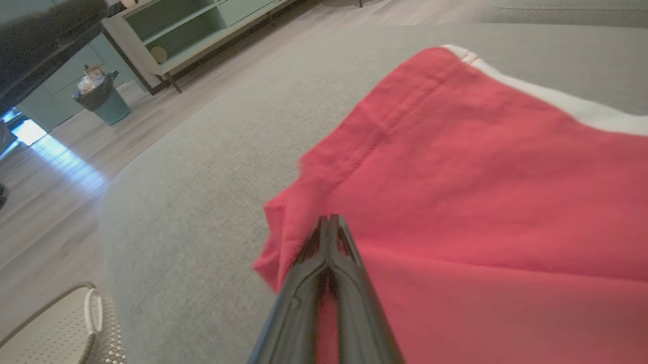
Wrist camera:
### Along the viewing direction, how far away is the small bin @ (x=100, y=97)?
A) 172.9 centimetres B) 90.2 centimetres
A

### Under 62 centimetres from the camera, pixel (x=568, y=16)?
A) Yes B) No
A

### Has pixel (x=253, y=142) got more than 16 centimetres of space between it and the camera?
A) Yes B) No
A

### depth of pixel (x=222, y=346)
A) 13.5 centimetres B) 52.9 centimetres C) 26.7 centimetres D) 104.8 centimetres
A

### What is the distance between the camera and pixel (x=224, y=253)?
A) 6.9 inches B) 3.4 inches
A

